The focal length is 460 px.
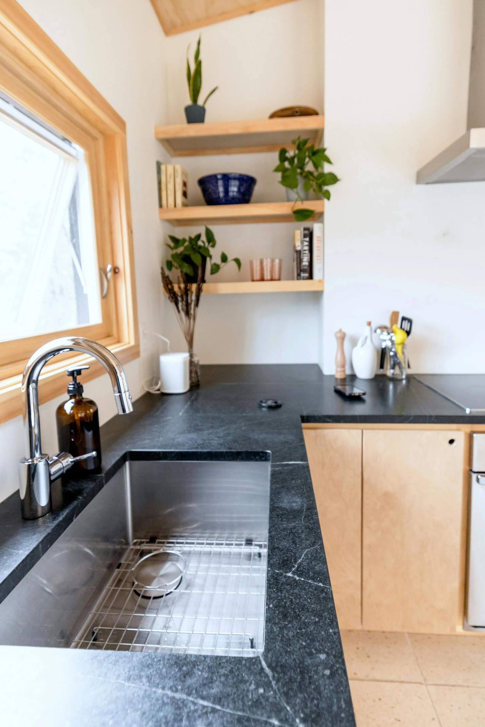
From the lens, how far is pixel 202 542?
1.24 meters

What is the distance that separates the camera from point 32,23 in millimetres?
1084

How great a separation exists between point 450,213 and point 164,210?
1326mm

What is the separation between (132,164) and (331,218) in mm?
901

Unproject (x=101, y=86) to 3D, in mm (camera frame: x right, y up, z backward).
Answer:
(-479, 943, -1552)

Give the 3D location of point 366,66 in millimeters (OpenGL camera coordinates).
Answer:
(550, 1325, -2011)

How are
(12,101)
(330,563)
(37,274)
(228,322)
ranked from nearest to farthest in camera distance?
(12,101), (37,274), (330,563), (228,322)

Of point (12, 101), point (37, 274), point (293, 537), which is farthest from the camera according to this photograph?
point (37, 274)

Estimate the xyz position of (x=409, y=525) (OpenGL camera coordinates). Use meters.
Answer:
(0.59, -0.58, -1.63)

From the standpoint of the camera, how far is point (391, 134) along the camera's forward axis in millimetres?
2048

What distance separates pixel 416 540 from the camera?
5.37 ft

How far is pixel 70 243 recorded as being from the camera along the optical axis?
159cm

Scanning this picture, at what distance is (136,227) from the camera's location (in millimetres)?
1909

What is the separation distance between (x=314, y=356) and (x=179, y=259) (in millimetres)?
928

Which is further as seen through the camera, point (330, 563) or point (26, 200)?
point (330, 563)

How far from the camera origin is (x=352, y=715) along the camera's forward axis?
0.50 m

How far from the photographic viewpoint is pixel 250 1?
2260 millimetres

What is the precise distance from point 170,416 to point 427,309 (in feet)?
4.25

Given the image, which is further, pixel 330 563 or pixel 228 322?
pixel 228 322

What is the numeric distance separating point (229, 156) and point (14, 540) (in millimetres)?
2148

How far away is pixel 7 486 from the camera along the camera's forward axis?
1.04m

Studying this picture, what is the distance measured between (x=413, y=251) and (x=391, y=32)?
37.4 inches
